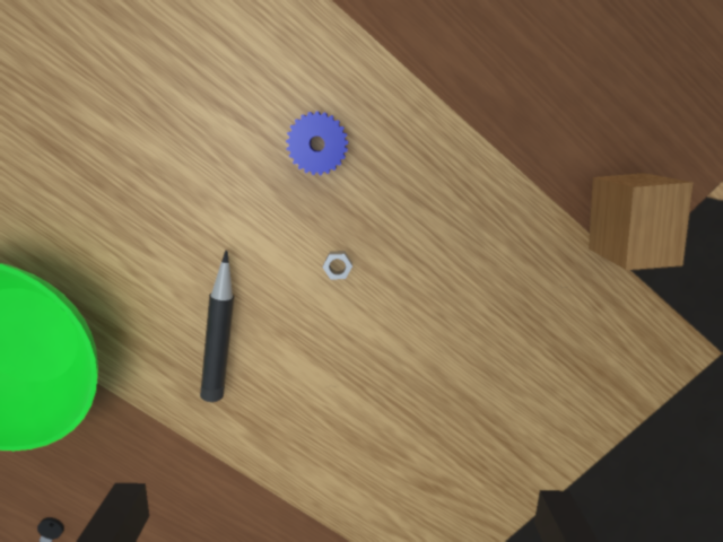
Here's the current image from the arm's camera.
Estimate how far from the lens the marker at x=217, y=334 is. -> roughly 30.1 cm
Estimate how far from the lens the block at x=639, y=220 is. -> roughly 25.1 cm
Estimate how far from the lens the key at x=50, y=529 is. -> roughly 36.5 cm
Estimate how far from the lens the gear at x=305, y=148 is. -> roughly 27.0 cm
Estimate how far from the lens pixel x=676, y=156 is. -> roughly 28.6 cm
